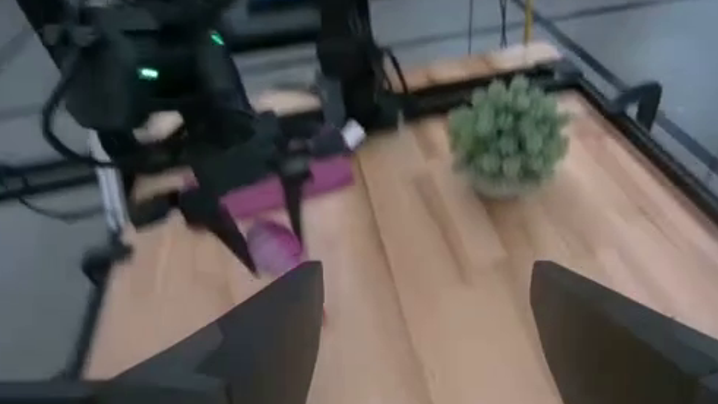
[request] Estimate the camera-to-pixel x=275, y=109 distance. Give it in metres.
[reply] 0.815 m.
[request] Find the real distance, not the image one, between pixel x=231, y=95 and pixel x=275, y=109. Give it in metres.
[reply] 0.443 m.
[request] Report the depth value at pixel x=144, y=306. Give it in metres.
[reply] 0.562 m.
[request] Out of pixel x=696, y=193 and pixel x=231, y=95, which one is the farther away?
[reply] Pixel x=696, y=193.
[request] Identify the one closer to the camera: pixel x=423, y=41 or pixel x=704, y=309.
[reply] Pixel x=704, y=309.
